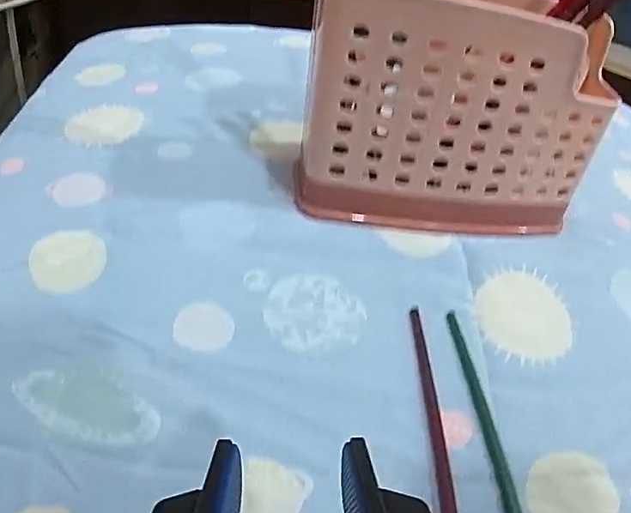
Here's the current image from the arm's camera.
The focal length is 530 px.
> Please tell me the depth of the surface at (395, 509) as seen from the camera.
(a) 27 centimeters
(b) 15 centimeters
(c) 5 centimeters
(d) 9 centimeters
(d) 9 centimeters
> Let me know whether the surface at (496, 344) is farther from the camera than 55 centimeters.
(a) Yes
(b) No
(b) No
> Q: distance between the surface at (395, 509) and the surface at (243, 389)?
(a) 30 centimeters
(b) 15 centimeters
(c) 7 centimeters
(b) 15 centimeters
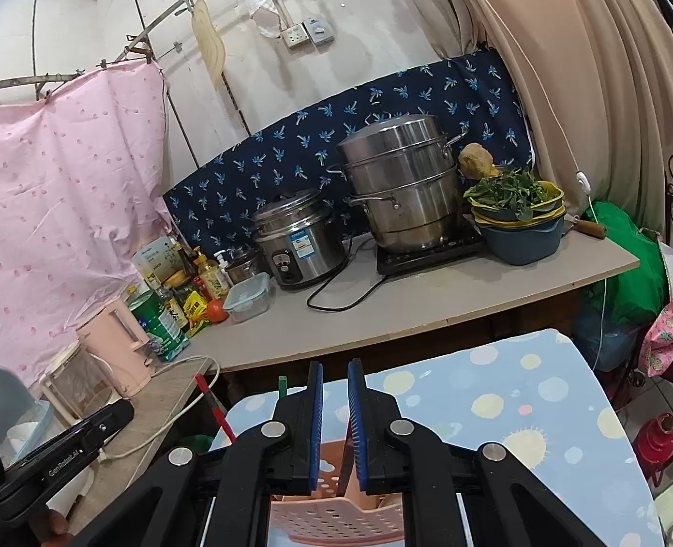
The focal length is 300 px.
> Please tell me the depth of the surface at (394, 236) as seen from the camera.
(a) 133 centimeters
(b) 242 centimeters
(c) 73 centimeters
(c) 73 centimeters
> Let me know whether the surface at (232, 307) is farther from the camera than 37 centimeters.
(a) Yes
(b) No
(a) Yes
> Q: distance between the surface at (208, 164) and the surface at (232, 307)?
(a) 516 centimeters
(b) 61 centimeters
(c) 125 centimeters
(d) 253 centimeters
(b) 61 centimeters
